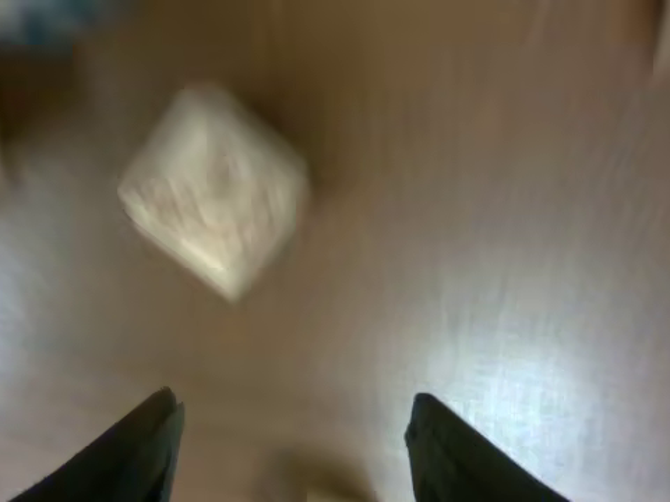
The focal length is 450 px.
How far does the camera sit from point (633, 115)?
12.4 centimetres

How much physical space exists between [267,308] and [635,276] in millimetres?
109

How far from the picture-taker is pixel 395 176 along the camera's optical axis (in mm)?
129

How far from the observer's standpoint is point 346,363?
14.9 centimetres

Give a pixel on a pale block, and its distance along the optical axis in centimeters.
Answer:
(215, 191), 9.9 centimeters

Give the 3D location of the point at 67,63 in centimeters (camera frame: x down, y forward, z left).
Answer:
(-5.2, 11.7, 7.3)

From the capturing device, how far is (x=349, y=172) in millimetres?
128

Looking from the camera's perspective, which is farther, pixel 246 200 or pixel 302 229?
pixel 302 229

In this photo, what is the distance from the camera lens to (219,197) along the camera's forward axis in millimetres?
99

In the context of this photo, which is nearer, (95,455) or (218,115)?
(95,455)

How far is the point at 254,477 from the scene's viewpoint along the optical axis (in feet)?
0.546

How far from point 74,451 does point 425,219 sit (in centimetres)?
15.5

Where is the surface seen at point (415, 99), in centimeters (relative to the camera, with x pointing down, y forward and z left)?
(-4.0, 12.2, -2.1)

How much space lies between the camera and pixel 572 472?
0.164 m

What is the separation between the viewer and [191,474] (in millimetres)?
166

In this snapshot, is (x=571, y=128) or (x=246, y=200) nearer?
(x=246, y=200)

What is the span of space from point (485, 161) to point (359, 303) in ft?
0.179

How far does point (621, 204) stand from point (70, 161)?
6.19 inches
